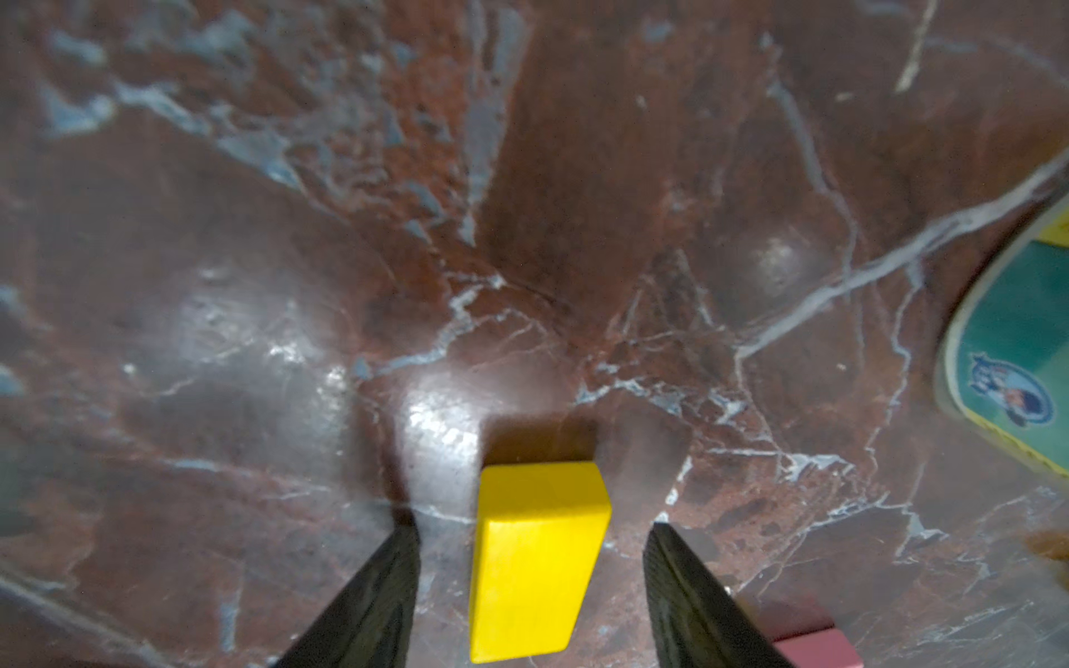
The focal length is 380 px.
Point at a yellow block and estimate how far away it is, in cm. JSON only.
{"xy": [543, 504], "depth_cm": 8.2}
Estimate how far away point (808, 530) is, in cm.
13.3
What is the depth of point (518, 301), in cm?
7.1
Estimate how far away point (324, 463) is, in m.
0.081
